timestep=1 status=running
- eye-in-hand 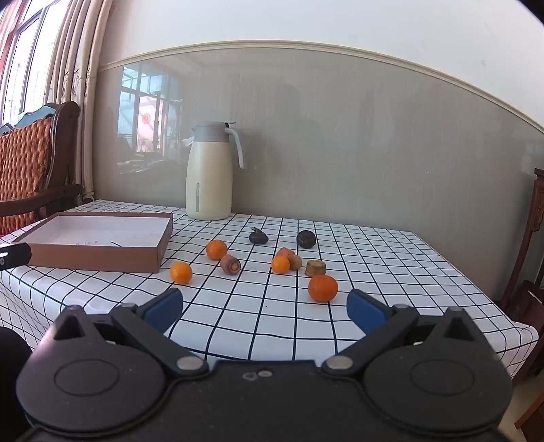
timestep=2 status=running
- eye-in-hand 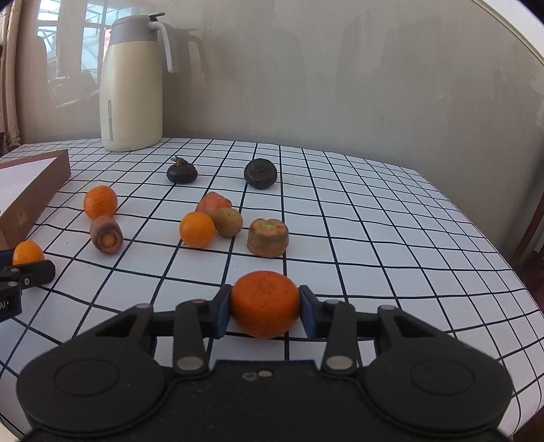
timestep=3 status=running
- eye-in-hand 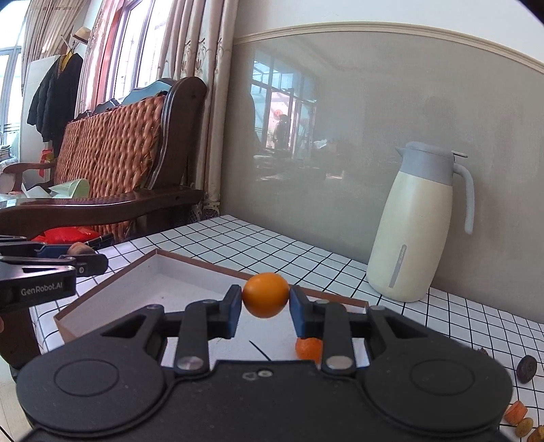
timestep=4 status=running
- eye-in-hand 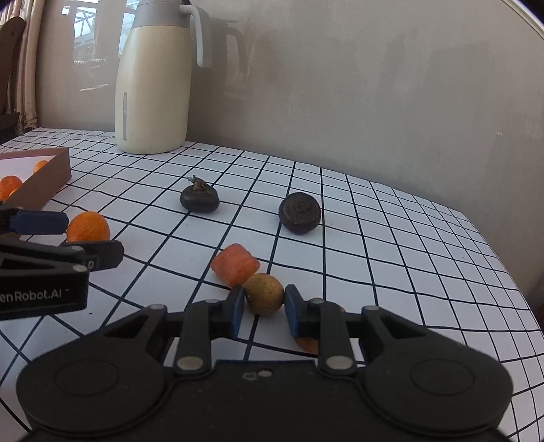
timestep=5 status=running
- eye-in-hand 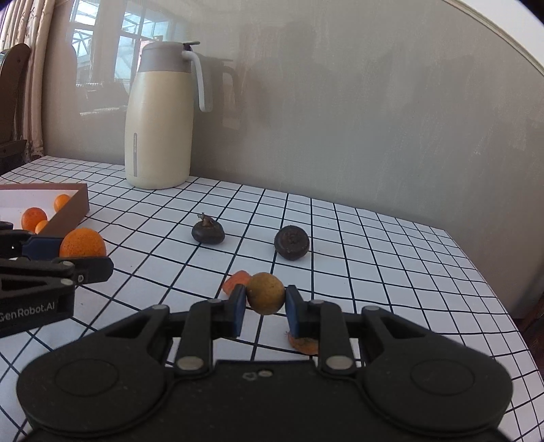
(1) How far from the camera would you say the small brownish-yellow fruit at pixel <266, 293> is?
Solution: 14 centimetres
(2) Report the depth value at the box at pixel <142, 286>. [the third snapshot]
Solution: 35 centimetres
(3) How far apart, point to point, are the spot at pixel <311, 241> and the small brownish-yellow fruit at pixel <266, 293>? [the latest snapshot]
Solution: 23 centimetres
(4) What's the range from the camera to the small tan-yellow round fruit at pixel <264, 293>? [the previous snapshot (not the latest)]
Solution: 14 centimetres
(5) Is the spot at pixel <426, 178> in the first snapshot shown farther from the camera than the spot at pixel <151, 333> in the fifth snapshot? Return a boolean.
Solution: true
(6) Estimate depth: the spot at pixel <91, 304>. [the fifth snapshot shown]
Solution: 19 centimetres
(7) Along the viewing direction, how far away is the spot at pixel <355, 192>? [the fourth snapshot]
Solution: 38 centimetres
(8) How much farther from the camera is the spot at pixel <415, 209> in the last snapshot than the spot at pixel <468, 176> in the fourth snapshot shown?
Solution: 10 centimetres
